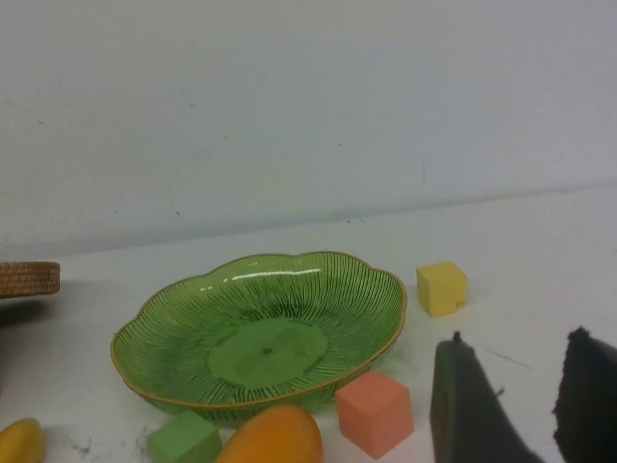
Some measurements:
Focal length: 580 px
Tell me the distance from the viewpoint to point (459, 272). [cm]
52.8 cm
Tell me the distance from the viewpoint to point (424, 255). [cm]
65.7 cm
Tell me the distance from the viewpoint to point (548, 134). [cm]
75.6 cm
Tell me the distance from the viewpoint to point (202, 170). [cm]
78.0 cm
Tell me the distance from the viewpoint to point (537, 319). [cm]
50.5 cm
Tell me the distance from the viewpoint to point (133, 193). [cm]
79.6 cm
